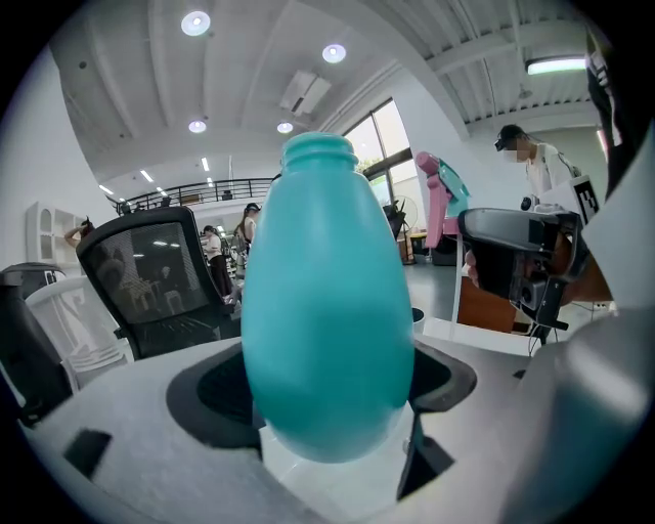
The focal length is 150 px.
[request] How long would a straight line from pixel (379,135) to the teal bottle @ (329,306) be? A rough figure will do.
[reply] My estimate is 5.09 meters.
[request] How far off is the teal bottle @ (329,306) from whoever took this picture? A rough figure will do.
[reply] Depth: 0.06 meters.
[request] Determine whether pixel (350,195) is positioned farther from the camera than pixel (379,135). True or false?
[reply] false
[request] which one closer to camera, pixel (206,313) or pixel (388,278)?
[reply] The nearer one is pixel (388,278).
